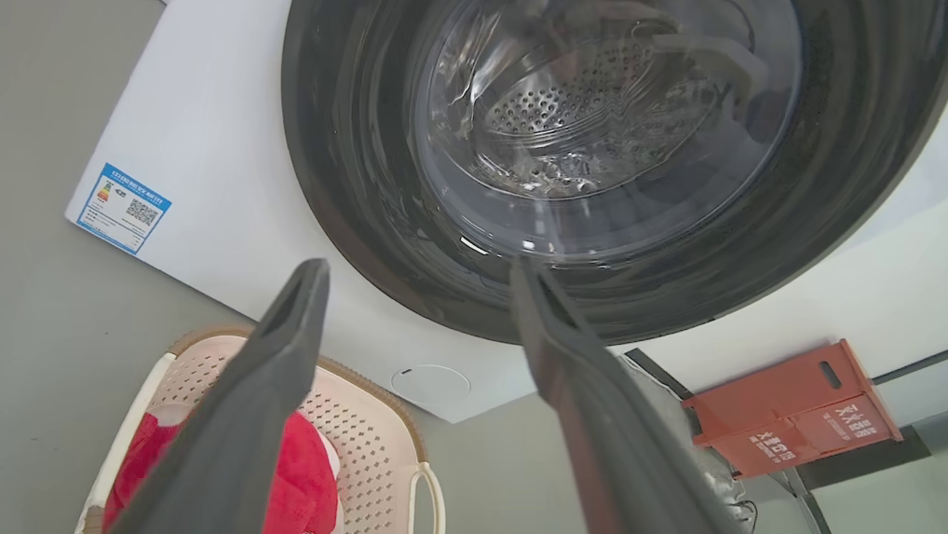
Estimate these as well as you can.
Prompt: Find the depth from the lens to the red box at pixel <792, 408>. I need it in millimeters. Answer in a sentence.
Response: The red box at pixel <792, 408> appears at a camera distance of 1107 millimeters.

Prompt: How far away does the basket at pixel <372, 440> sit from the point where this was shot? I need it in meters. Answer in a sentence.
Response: The camera sees the basket at pixel <372, 440> at a depth of 0.513 meters.

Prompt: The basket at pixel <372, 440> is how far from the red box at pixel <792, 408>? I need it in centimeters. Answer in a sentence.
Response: The vector from the red box at pixel <792, 408> to the basket at pixel <372, 440> has a length of 118.7 centimeters.

